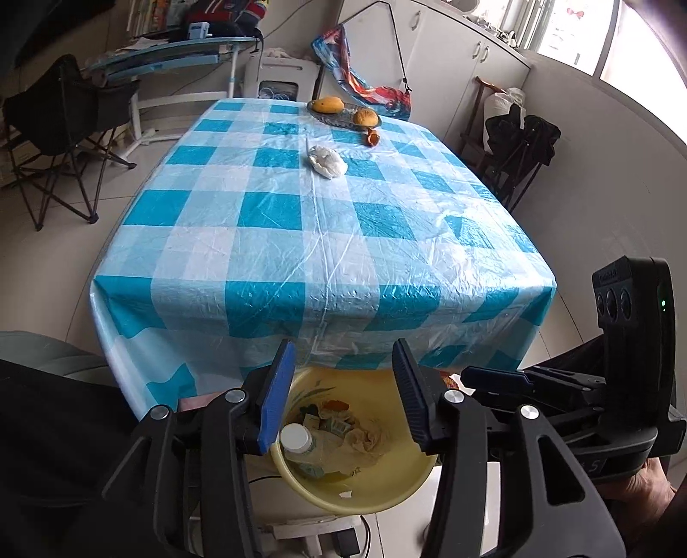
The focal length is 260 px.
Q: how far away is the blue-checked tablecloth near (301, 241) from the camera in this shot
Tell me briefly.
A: About 0.208 meters.
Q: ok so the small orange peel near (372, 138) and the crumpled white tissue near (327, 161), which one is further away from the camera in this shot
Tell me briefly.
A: That would be the small orange peel.
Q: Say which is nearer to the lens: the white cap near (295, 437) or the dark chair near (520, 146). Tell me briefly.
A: Looks like the white cap.
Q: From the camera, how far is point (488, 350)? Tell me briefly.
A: About 0.316 meters from the camera.
